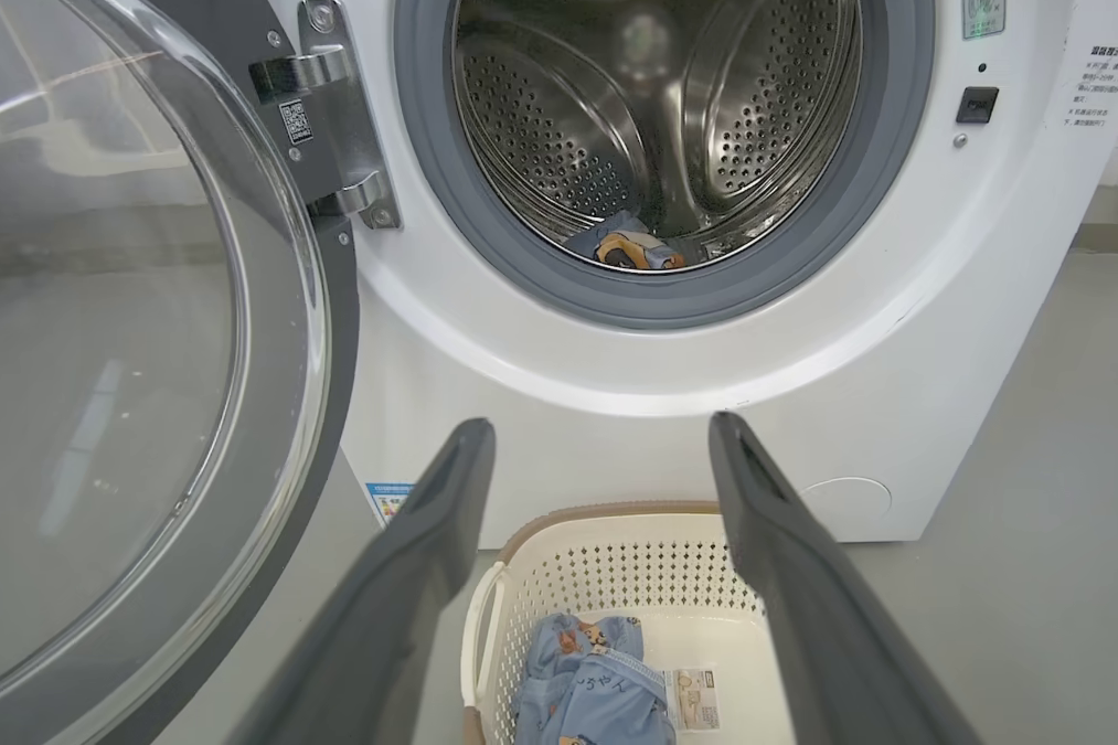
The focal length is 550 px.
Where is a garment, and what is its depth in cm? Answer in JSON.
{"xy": [592, 696], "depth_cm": 40.6}
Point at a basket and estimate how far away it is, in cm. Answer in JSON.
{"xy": [602, 561], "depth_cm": 50.9}
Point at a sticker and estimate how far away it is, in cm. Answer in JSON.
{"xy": [690, 682], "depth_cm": 48.3}
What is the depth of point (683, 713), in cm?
46.2
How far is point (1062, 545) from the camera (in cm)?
58.1
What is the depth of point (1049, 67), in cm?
30.8
